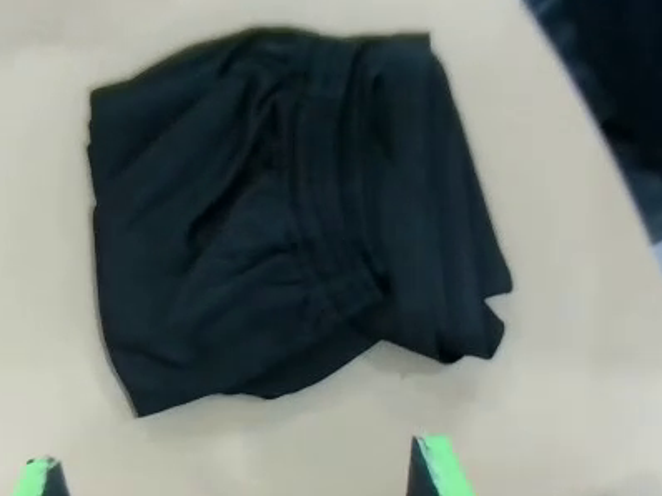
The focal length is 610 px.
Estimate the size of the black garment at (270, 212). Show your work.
Physical size: about 23.7 cm
Edges: (96, 245), (474, 174)
Size in the image = sqrt((474 - 96)^2 + (245 - 174)^2) = 385 px
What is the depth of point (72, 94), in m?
0.39
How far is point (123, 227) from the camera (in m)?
0.35
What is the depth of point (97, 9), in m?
0.39
